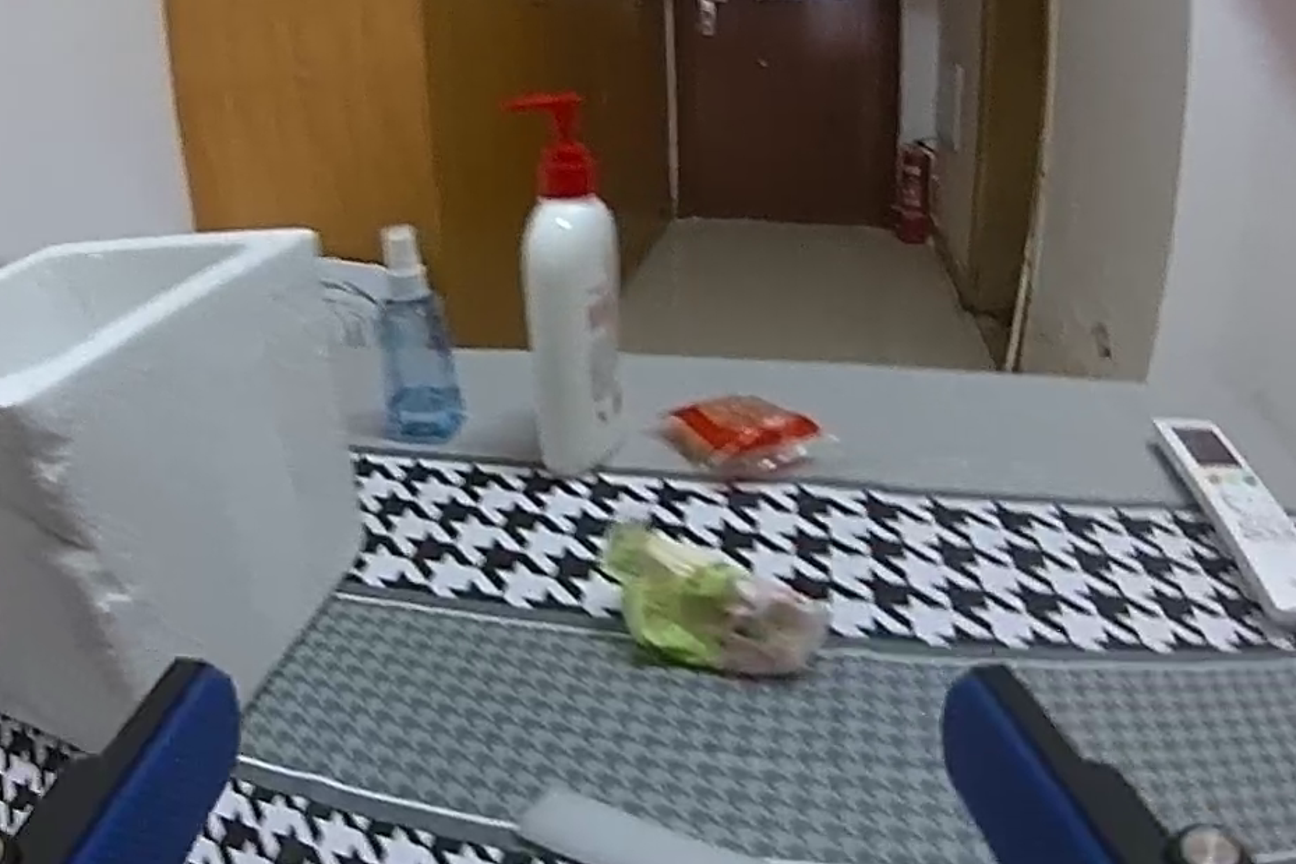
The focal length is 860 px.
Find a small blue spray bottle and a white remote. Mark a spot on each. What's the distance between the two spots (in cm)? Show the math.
Small blue spray bottle: at (413, 332), depth ≈ 48.7 cm
White remote: at (1257, 533), depth ≈ 33.1 cm
Gap in the image plane ≈ 45.1 cm
Depth gap = 48.7 - 33.1 = 15.6 cm
Distance = √(gap in the image plane² + depth gap²) = √(45.1² + 15.6²) = 47.7 cm
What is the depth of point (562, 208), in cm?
41.6
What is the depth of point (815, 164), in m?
3.659
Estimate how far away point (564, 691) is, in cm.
32.2
